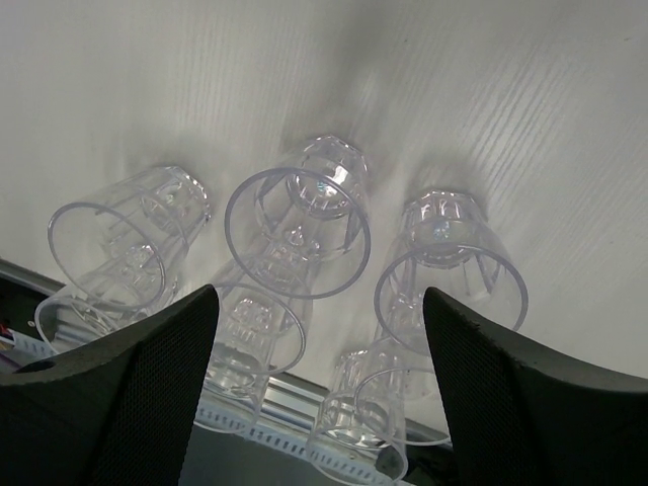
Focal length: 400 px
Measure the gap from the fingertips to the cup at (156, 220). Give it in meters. 0.16
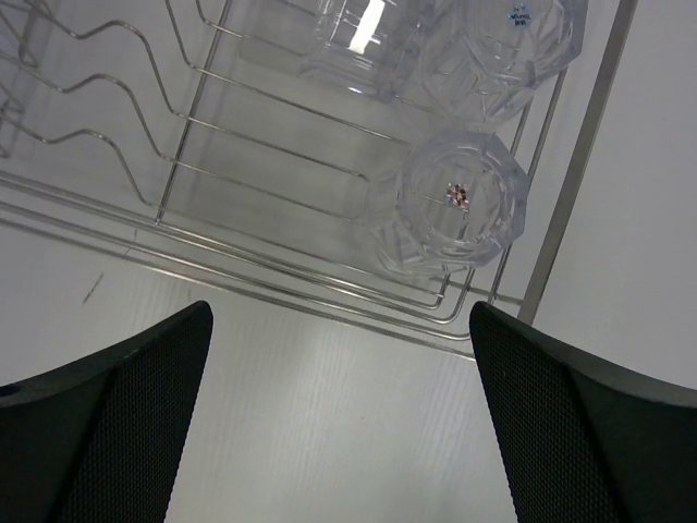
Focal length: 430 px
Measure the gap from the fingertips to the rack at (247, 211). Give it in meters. 0.17
